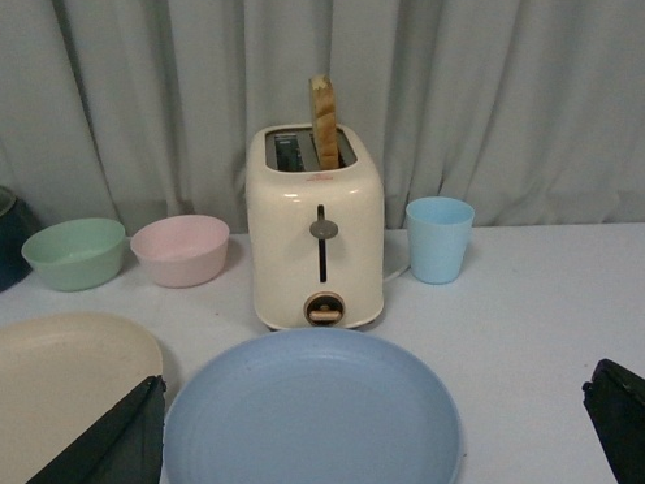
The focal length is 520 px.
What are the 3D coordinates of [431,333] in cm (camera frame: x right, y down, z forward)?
(11.2, 9.5, 53.5)

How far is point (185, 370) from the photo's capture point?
1.613 feet

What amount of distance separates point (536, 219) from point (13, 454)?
67.9cm

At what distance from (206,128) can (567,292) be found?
47.0 centimetres

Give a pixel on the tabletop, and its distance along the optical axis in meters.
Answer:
(520, 336), 0.529 meters

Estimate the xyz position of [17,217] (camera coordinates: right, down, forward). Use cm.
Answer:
(-37.8, -3.0, 63.1)

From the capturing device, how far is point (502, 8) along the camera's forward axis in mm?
569

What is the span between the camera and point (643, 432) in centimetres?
8.4

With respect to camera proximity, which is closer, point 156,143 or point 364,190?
point 364,190

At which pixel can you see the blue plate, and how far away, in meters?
(312,444), 0.402 meters

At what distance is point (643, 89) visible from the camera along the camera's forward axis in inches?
25.02

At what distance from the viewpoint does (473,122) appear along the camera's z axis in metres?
0.643

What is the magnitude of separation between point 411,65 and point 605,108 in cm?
24.8

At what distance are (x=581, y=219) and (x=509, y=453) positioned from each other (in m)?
0.456

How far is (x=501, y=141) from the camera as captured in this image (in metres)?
0.665

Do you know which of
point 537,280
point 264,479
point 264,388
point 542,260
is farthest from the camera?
point 542,260

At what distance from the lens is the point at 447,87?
2.022 feet

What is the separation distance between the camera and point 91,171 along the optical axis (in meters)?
0.662

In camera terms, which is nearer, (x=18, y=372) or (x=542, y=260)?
(x=18, y=372)
